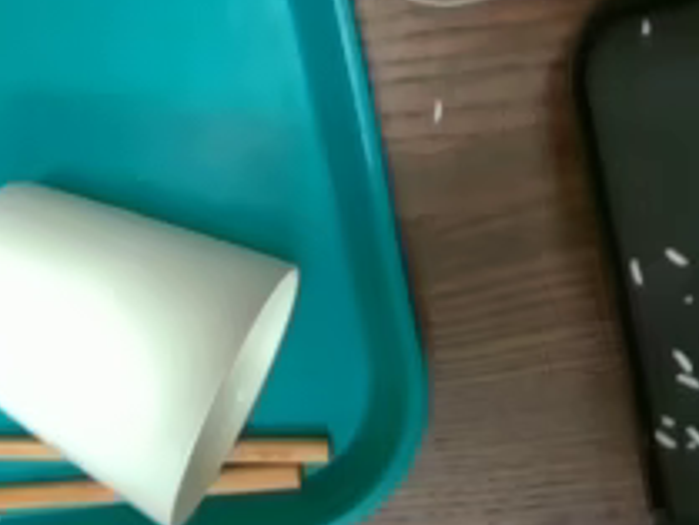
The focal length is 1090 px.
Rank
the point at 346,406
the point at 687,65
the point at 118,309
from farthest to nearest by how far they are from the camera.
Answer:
1. the point at 346,406
2. the point at 687,65
3. the point at 118,309

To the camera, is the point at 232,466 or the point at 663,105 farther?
the point at 232,466

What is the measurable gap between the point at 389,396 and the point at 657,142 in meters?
0.100

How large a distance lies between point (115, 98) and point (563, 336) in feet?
0.475

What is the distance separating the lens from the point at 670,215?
0.316 m

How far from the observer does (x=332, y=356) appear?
0.329 meters

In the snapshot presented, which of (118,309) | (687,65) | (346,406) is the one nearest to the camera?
(118,309)

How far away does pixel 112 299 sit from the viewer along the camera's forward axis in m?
0.265

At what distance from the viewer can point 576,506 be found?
335 millimetres

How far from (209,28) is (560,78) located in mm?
98

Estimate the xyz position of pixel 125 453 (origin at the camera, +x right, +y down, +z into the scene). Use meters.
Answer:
(-0.055, 0.047, 0.265)

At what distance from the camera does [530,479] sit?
33.5cm

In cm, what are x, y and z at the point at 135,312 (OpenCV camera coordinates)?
(-5.2, 1.2, 26.3)

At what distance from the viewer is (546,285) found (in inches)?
12.78

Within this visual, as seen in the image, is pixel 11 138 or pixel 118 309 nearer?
pixel 118 309

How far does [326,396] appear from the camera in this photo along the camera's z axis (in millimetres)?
331

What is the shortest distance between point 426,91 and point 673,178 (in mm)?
68

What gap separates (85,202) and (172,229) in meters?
0.026

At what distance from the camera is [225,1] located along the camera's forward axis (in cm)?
31.3

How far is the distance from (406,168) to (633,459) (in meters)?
0.102

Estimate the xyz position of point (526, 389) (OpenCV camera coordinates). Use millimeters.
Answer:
(48, 35, 330)

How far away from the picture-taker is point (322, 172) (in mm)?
320
